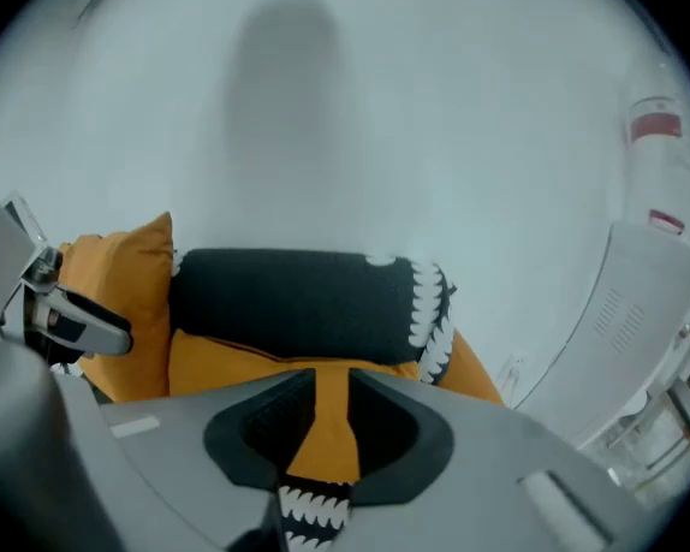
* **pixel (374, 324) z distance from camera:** 24.5 centimeters
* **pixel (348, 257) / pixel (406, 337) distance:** 14.2 centimeters
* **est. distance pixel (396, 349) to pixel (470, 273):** 19.0 centimeters
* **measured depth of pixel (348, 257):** 26.4 centimeters
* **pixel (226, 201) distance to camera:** 26.9 centimeters
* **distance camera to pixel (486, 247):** 26.7 centimeters
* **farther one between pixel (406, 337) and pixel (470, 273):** pixel (470, 273)
